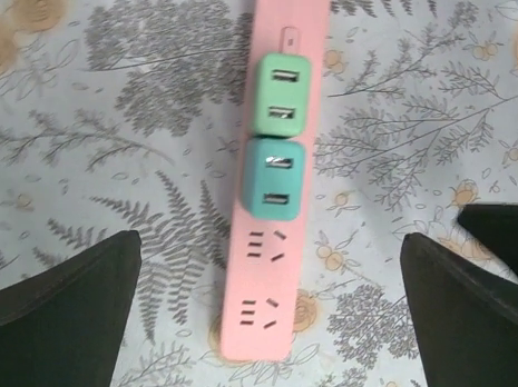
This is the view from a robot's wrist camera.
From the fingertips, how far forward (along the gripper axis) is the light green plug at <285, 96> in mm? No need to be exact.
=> 102 mm
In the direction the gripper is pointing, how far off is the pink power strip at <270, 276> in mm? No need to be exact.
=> 60 mm
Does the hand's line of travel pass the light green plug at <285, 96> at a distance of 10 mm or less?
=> no
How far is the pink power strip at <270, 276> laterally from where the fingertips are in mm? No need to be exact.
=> left 3 mm
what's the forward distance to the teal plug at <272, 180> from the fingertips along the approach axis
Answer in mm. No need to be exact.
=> 71 mm
